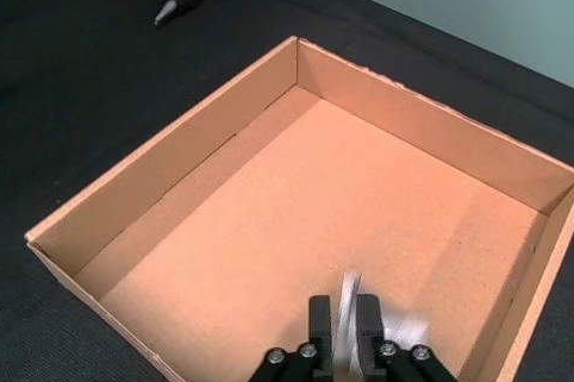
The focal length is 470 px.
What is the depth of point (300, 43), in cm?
31.5
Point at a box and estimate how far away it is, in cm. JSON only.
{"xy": [314, 169], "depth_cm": 29.1}
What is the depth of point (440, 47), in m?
0.384
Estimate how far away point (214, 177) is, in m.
0.282
